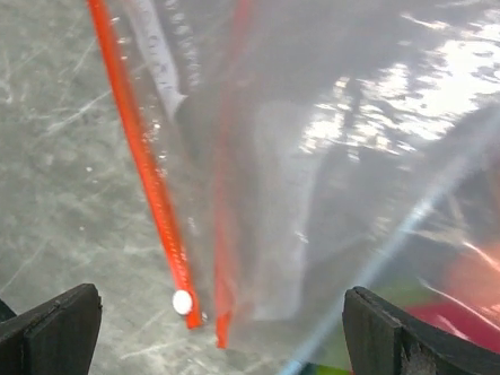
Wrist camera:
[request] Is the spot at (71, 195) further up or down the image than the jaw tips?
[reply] The spot at (71, 195) is further up in the image.
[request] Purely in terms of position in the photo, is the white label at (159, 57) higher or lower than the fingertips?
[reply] The white label at (159, 57) is higher in the photo.
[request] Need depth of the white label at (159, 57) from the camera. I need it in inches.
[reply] That's 10.2 inches.
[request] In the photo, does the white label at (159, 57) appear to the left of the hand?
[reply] Yes
